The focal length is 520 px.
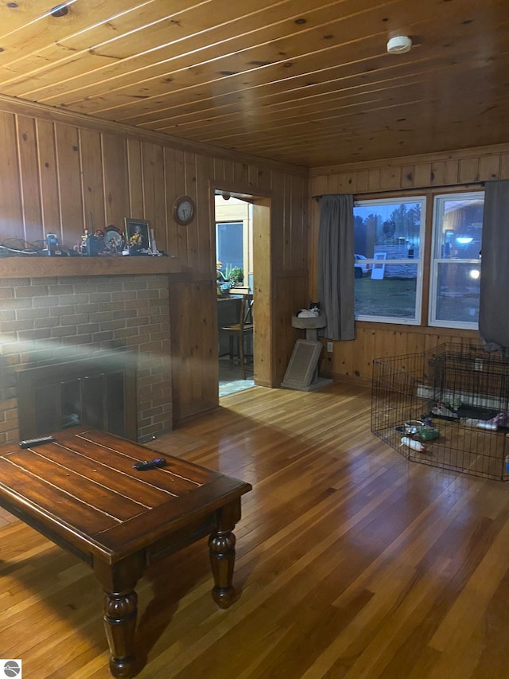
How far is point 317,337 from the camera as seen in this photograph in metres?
5.87

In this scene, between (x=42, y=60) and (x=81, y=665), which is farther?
(x=42, y=60)

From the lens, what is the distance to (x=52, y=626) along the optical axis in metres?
1.98

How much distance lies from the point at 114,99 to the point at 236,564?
270 centimetres

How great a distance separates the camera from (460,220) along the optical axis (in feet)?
16.2

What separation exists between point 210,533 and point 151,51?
83.5 inches

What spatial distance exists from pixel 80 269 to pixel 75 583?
6.00ft

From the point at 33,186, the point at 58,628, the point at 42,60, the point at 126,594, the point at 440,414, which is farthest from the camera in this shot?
the point at 440,414

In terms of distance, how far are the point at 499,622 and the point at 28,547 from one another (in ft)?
6.95

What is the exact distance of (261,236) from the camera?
5.34 metres

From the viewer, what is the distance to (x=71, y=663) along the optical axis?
1798 mm

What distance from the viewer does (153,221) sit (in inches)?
159

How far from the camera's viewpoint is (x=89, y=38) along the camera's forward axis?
7.29 feet

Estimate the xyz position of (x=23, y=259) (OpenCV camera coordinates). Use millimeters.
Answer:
(-1310, -451, 2926)

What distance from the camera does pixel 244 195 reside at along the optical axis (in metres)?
4.96

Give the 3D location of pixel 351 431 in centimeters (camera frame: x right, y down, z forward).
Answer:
(79, 74, 420)

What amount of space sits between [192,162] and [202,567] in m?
3.22

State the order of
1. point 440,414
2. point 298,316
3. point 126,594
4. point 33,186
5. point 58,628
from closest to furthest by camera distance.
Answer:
1. point 126,594
2. point 58,628
3. point 33,186
4. point 440,414
5. point 298,316

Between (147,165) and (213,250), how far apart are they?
3.14 feet

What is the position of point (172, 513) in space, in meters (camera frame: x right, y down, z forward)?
(-0.29, 0.61, 1.81)

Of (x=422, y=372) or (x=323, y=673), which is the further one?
(x=422, y=372)

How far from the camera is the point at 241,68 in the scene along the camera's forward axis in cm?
258
